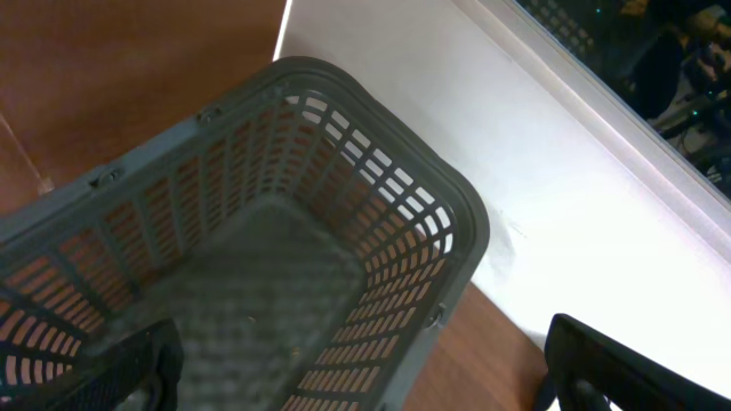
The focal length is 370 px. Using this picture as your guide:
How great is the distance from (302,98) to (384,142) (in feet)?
0.36

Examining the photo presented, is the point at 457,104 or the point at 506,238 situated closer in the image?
the point at 457,104

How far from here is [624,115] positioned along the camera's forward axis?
43.4 cm

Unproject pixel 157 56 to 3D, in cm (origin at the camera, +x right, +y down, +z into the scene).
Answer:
(-26.7, -19.1, 46.7)

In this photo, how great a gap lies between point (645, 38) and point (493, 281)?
2081 millimetres

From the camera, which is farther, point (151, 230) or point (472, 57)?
point (472, 57)

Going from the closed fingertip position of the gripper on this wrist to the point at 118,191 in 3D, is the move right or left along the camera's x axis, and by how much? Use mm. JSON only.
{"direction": "left", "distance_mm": 196}

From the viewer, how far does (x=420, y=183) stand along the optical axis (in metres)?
0.44

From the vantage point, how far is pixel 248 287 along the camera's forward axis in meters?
0.53

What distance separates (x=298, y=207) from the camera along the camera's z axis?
0.61 metres

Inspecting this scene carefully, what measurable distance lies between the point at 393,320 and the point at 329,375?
0.11 m

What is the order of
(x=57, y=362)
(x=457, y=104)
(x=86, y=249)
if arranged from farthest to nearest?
(x=457, y=104)
(x=57, y=362)
(x=86, y=249)

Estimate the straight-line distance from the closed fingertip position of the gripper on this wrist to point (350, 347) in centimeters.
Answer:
36.5

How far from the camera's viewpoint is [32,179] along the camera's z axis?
44.7 centimetres

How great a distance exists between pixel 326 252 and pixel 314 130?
0.21 m

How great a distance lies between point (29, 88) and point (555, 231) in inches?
26.57

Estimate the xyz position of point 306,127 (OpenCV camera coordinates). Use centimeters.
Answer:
(-7.8, -10.2, 47.8)

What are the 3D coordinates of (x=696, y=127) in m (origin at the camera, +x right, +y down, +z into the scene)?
(1.840, -0.443, 2.052)

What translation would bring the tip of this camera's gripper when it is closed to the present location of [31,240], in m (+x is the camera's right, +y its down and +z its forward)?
(-0.231, -0.010, 0.158)

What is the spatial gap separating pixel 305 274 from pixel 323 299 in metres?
0.05

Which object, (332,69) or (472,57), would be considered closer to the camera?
(332,69)

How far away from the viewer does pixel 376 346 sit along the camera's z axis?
36.8 cm

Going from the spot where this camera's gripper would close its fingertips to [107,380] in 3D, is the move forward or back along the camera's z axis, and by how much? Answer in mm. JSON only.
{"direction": "back", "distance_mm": 28}

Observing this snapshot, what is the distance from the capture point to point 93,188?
0.893 ft

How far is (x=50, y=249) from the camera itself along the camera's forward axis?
27.2 centimetres

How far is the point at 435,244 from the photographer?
479 mm

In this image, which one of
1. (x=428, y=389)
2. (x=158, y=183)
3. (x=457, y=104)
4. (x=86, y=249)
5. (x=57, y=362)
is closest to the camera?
(x=86, y=249)
